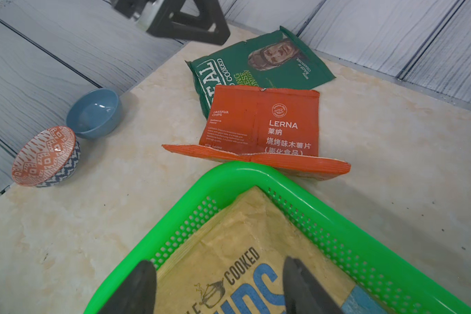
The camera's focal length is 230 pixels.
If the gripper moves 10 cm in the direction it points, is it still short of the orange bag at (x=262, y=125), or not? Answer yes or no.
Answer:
yes
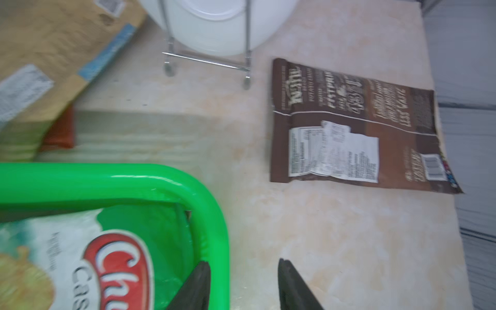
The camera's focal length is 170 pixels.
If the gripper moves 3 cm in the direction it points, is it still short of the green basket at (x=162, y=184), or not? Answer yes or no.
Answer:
yes
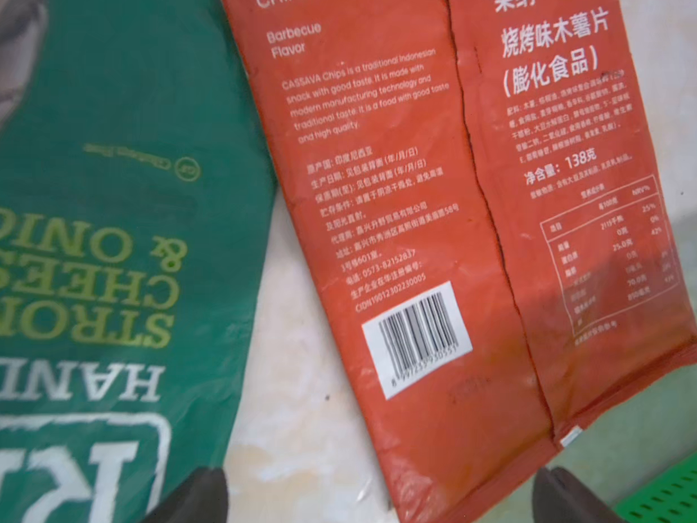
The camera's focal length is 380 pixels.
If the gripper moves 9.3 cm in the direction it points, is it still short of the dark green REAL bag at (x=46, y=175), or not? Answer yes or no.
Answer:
no
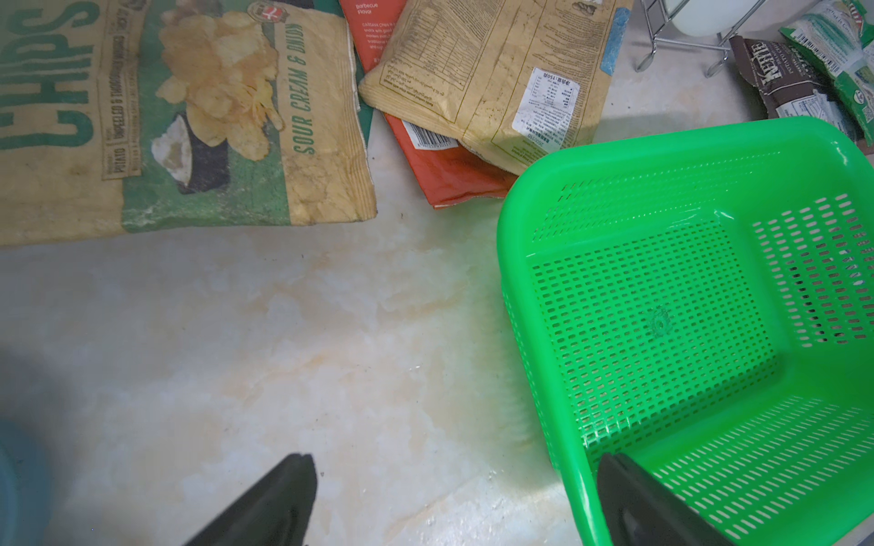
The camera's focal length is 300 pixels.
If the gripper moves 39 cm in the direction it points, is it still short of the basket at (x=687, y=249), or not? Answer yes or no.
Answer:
no
